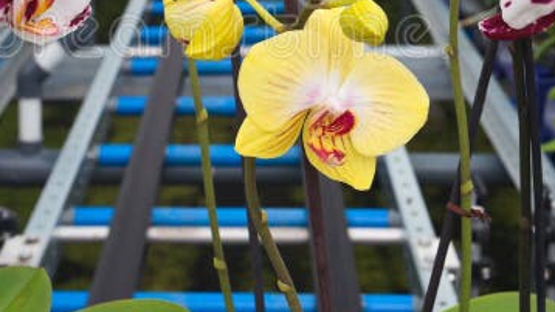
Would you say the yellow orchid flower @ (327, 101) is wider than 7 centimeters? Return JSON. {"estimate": true}
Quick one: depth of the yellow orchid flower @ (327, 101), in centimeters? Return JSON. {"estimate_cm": 85.3}
